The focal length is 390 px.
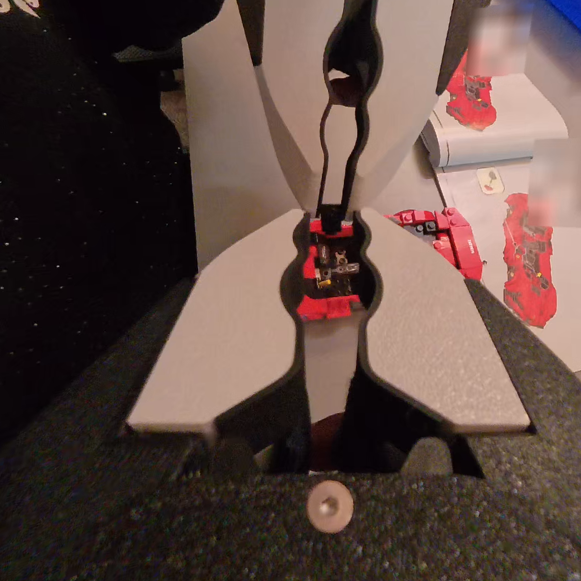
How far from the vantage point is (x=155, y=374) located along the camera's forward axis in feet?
0.26

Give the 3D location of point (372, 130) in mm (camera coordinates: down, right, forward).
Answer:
(-59, 30, 130)

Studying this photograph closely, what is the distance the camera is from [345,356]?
27.0 centimetres

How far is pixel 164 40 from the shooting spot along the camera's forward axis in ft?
0.95

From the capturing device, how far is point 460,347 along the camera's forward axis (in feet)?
0.25

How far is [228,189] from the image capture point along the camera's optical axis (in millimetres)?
298

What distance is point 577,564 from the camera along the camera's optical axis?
46mm

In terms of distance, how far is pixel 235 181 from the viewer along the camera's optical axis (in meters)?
0.30

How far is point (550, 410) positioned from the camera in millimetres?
64

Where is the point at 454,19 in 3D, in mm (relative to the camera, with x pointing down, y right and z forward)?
(-96, 58, 119)

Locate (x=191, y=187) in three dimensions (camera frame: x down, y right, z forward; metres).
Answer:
(-0.084, -0.074, 0.304)

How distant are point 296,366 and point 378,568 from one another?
1.34 inches

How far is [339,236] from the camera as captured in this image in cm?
27.8
